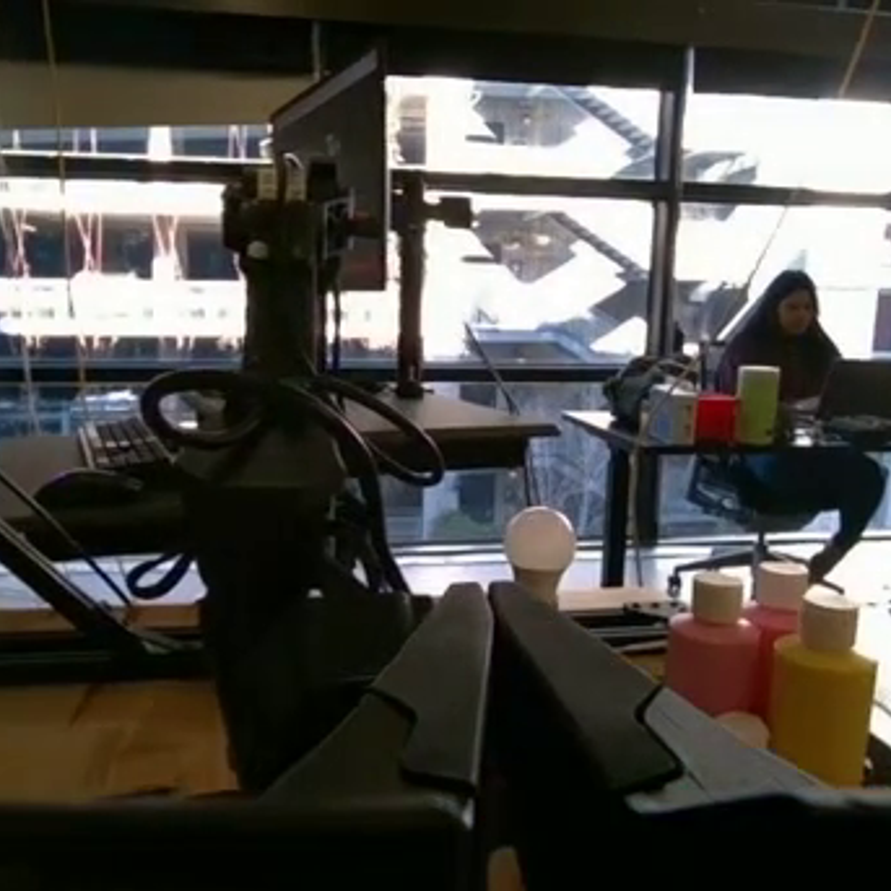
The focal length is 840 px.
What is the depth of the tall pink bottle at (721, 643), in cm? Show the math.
Actual size ≈ 4.6 cm
Edge pixels: (667, 639), (755, 647)
Apparent size = √((755 − 667)² + (647 − 639)²) = 88 px
Distance from the camera = focal length × actual size / apparent size = 840 × 4.6 / 88 = 43.9 cm
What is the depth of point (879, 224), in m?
3.770
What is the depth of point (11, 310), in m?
3.445
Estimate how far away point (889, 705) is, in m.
2.533
